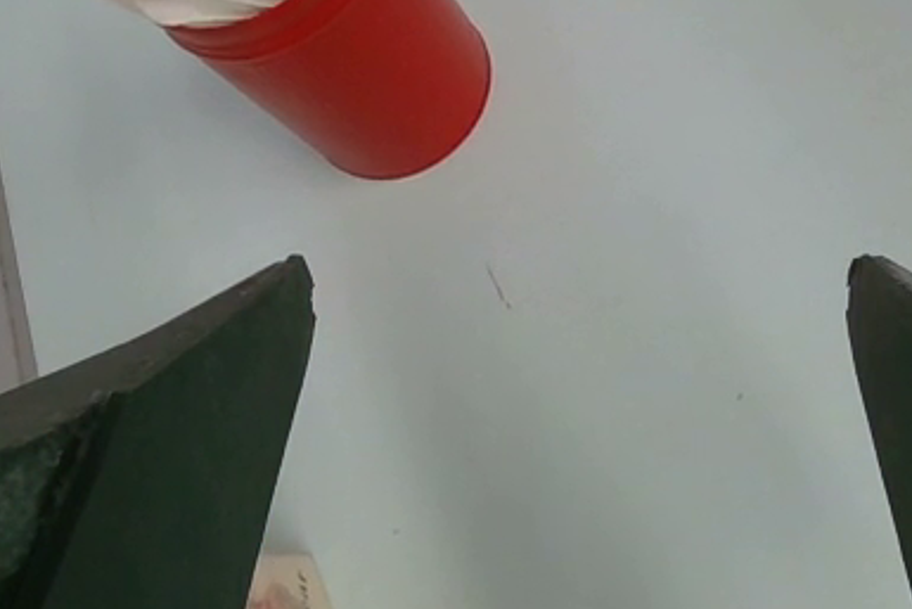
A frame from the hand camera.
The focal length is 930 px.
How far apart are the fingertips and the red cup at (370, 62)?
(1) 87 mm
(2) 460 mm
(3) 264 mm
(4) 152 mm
(3) 264 mm
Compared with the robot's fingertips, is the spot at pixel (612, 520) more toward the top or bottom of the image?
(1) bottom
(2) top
(1) bottom
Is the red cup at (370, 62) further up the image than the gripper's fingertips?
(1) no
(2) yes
(2) yes
